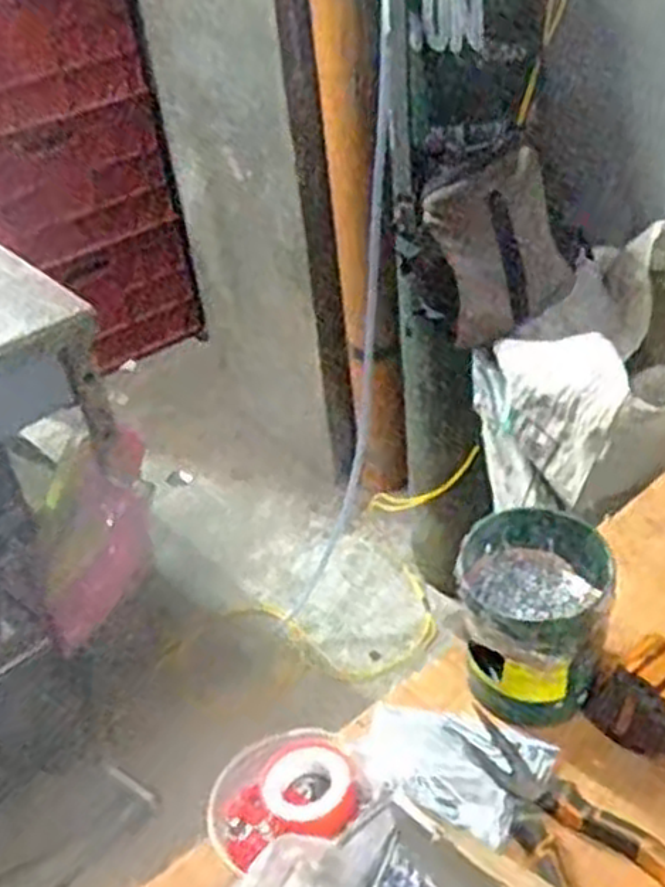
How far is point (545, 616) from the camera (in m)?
0.697
